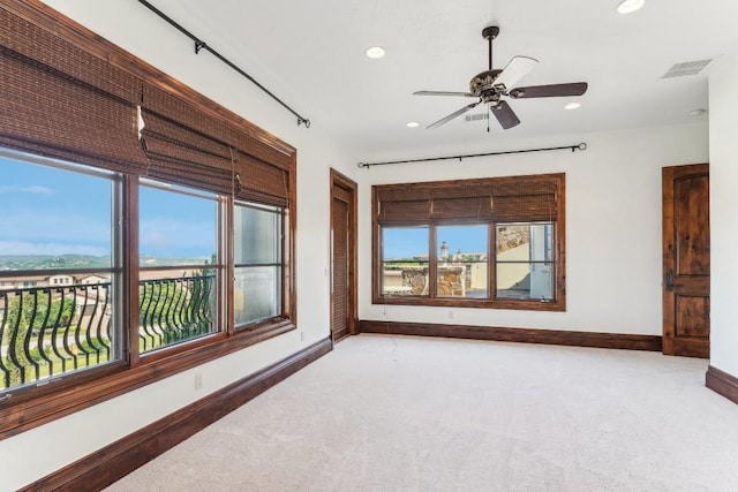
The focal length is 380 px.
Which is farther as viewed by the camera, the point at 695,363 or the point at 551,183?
the point at 551,183

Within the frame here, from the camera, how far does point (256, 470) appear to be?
2248mm

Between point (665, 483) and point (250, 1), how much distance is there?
3.80 metres

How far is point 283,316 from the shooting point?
4.08 m

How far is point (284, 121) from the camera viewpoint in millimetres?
3979

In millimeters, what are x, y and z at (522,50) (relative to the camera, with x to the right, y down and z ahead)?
(1229, -1566, 3045)

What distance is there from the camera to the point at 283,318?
4043 millimetres

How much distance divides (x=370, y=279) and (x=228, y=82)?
151 inches

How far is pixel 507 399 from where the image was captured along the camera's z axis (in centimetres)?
333

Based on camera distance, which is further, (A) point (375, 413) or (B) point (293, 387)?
(B) point (293, 387)

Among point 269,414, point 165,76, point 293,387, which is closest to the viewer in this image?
point 165,76

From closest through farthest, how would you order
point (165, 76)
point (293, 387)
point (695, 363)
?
point (165, 76) → point (293, 387) → point (695, 363)

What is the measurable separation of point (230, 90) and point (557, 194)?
14.6 ft

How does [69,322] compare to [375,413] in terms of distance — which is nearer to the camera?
[69,322]

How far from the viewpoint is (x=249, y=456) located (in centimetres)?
240

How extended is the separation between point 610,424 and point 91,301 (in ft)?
11.8

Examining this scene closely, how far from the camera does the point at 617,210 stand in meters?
5.14

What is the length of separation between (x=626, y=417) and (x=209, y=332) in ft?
11.1

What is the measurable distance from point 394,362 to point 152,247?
2908 mm

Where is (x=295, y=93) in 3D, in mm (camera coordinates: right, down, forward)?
(-745, -1549, 3881)

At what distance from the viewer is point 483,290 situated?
19.1ft

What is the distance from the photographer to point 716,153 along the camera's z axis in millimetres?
3479

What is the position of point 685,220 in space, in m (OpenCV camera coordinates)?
(3.83, -0.31, 4.61)
